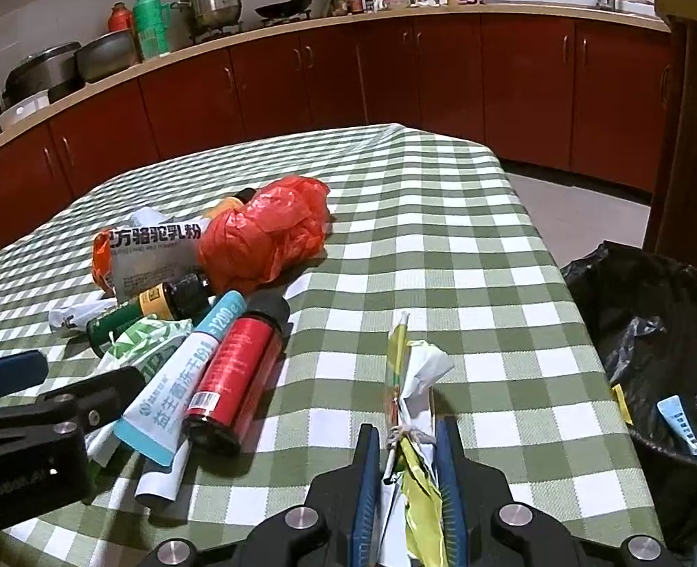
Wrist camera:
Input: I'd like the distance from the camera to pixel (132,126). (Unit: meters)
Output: 1.228 meters
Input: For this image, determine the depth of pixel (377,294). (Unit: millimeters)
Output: 197 millimeters
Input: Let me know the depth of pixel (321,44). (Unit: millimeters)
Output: 1694 millimeters
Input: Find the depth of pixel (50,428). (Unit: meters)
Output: 0.086 meters
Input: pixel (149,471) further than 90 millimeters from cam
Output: yep
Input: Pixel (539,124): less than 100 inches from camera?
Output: yep
